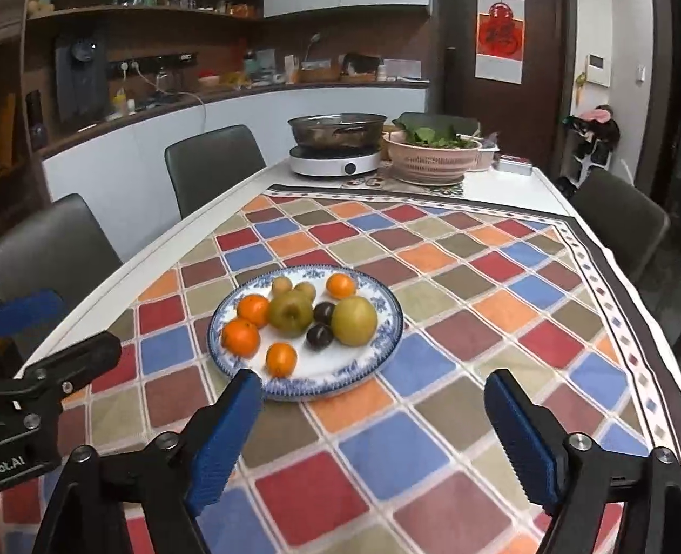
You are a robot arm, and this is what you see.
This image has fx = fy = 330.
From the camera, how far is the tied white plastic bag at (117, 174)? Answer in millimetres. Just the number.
Tied white plastic bag not found

In this picture, how far from the camera is the blue-and-white plate at (363, 362)? Answer in millimetres. Just the number.
307

